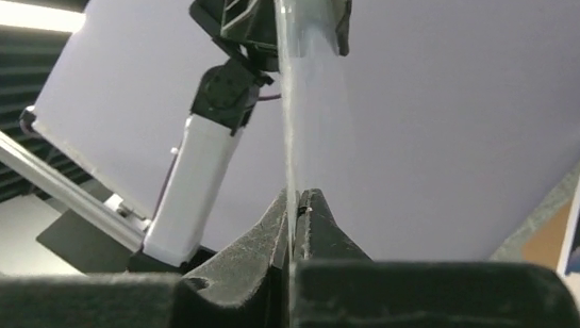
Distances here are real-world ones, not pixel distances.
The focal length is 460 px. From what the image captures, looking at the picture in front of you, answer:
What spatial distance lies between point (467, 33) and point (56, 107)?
0.821m

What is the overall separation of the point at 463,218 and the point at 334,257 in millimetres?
781

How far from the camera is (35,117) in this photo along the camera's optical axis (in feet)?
3.319

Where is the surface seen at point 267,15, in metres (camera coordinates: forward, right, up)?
(0.406, -0.019, 0.132)

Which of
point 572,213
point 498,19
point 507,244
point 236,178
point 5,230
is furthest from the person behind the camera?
point 5,230

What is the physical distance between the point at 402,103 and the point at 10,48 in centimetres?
281.3

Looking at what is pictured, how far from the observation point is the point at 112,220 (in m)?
0.923

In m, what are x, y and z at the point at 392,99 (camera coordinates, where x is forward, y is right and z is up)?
(0.768, 0.174, 0.109)

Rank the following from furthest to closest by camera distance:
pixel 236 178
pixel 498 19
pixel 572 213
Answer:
pixel 236 178 > pixel 498 19 > pixel 572 213

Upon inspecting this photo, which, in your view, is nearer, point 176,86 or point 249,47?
point 249,47

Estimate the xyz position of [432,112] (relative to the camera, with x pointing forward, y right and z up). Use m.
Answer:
(0.760, 0.241, 0.087)

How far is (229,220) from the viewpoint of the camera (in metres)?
0.915

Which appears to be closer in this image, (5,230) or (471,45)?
(471,45)

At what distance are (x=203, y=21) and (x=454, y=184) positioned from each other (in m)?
0.510

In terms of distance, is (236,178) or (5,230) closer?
(236,178)

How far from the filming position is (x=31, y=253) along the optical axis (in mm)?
3359

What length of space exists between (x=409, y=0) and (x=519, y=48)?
19.2 centimetres

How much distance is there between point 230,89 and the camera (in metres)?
0.509

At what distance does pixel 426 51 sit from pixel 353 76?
0.125 metres

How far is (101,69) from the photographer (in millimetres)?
930

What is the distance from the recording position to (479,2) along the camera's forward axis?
693 millimetres

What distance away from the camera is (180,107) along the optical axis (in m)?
0.907

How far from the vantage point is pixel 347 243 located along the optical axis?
94 millimetres
